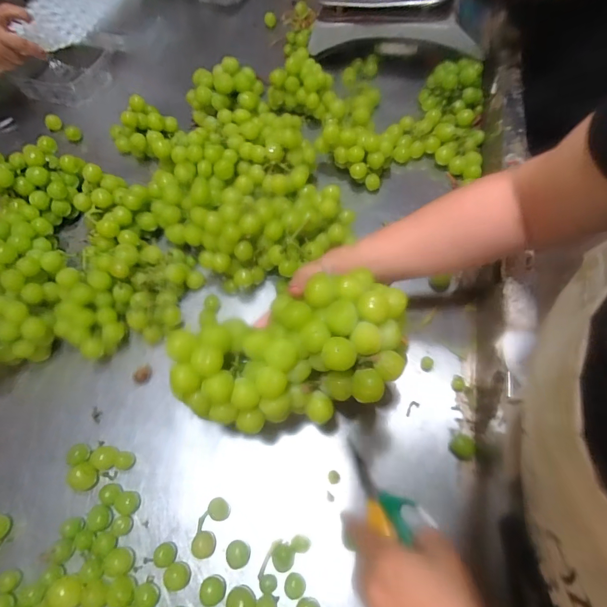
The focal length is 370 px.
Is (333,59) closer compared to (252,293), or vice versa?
(252,293)

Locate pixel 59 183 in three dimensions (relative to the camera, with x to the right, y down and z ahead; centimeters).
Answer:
(-35.8, -17.5, 54.8)

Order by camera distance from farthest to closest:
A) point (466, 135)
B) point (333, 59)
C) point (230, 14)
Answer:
point (230, 14) → point (333, 59) → point (466, 135)

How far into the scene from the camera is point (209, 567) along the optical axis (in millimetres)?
378

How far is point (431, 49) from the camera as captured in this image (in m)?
0.689

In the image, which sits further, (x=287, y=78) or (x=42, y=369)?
(x=287, y=78)

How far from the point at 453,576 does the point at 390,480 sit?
12.2 cm

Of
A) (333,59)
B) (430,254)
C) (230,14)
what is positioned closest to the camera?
(430,254)

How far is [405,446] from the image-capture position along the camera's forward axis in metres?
0.419

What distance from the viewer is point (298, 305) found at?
32.7 cm

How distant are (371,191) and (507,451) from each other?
16.30 inches

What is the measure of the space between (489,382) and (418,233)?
186 millimetres

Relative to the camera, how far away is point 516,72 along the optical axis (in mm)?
577

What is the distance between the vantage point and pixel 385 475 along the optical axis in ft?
1.333

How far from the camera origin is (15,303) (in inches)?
17.58

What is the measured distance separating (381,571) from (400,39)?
31.37 inches

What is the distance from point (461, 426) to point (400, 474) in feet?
0.287

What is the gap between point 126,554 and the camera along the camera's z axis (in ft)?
1.241

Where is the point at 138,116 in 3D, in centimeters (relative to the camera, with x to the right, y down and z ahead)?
(-26.4, -29.8, 59.6)

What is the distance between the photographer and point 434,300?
1.652ft

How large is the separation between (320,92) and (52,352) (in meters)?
0.584

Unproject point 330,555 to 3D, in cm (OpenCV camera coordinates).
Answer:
(2.8, 26.8, 39.7)
